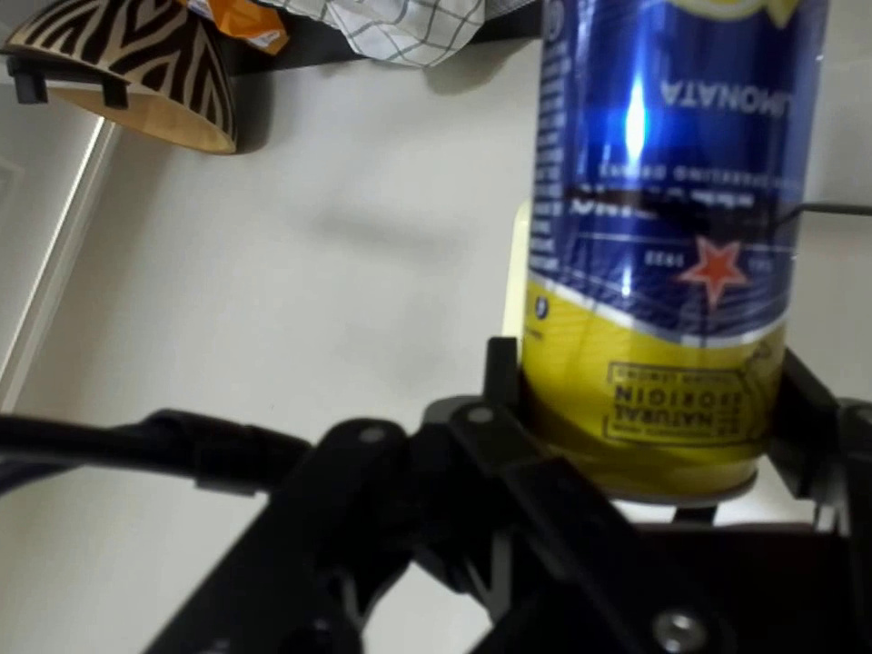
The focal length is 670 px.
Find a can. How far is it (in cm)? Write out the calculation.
Position in the image: (679, 78)
Opposite edges: (531, 237), (793, 255)
Apparent size = sqrt((793 - 531)^2 + (255 - 237)^2) = 263 px
Actual size ≈ 5.3 cm
Depth = focal length * actual size / apparent size = 670 * 5.3 / 263 = 13.5 cm
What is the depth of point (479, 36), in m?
0.76
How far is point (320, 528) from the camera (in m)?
0.10
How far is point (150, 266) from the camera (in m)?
1.12
